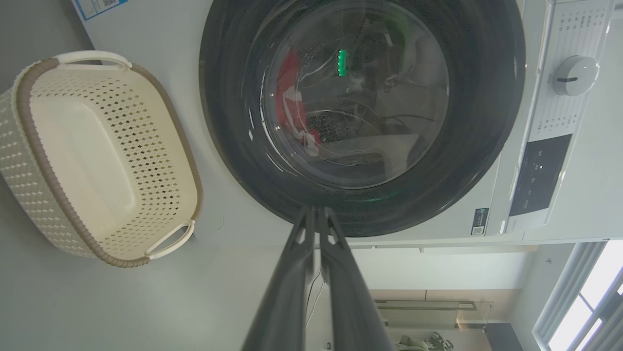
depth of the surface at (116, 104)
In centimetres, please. About 36.4 cm
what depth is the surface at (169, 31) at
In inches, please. About 12.7 in
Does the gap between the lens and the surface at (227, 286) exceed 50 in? No
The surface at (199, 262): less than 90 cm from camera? Yes
